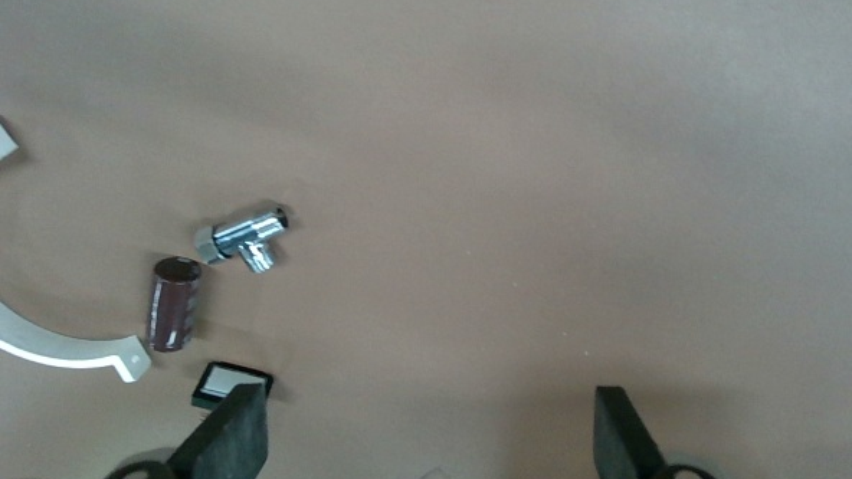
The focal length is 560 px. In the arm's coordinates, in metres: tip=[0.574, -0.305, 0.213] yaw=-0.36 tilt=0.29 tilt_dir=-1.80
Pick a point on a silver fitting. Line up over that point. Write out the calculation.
Silver fitting: at (245, 235)
Spot straight below the gripper: (435, 178)
Offset right in the picture ≈ -0.123 m
Offset up in the picture ≈ -0.030 m
Picture right, in the arm's axes = (cos(yaw), sin(yaw)) = (cos(-0.36), sin(-0.36)) = (0.936, -0.352)
Picture up, in the arm's axes = (-sin(yaw), cos(yaw)) = (0.352, 0.936)
Move = offset right × picture right + offset up × picture up = -0.123 × (0.936, -0.352) + (-0.030) × (0.352, 0.936) = (-0.126, 0.015) m
Target = tip + move = (0.574, -0.305) + (-0.126, 0.015) = (0.448, -0.290) m
Length of the move = √((-0.126)² + 0.015²) = 0.127 m
Lined up to begin with (within 0.02 m)? 0.127 ≥ 0.02, so no
